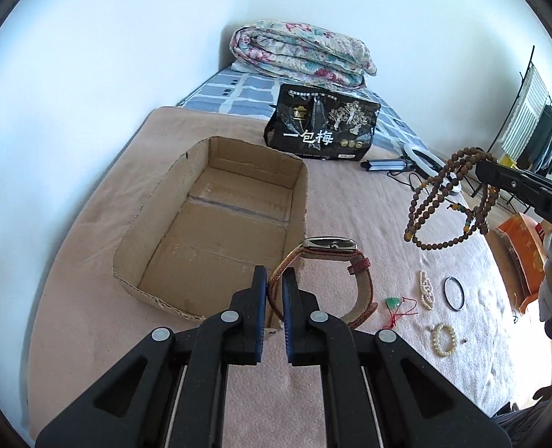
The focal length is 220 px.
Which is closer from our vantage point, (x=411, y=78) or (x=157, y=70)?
(x=157, y=70)

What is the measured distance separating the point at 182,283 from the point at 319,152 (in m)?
0.368

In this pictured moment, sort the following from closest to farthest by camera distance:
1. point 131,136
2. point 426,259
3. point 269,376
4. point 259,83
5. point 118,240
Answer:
point 269,376 → point 118,240 → point 426,259 → point 131,136 → point 259,83

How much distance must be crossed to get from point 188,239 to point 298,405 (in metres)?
0.239

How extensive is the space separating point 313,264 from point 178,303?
0.177m

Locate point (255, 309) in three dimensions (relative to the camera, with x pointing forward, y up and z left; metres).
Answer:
(0.085, -0.035, 0.008)

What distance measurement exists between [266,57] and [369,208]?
0.907 meters

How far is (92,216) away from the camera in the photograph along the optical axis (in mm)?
251

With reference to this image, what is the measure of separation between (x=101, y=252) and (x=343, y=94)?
19.10 inches

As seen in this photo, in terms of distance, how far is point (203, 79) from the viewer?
2.415 feet

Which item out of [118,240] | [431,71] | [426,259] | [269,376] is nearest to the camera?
[269,376]

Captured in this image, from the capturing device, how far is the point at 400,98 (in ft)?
4.490

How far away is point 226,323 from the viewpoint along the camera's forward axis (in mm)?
75

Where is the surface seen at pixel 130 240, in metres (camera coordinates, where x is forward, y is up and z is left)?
(0.194, -0.019, 0.150)

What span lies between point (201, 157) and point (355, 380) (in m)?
0.349

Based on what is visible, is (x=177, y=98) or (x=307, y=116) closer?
(x=307, y=116)

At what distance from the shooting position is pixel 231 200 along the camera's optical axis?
1.070 feet

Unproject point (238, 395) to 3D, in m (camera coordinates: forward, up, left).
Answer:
(0.174, -0.175, 0.037)

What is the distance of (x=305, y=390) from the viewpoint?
0.188 m

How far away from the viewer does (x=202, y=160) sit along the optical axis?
13.23 inches

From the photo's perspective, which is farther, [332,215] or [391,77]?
[391,77]

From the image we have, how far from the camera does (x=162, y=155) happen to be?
0.367 m

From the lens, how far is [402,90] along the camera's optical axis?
51.60 inches
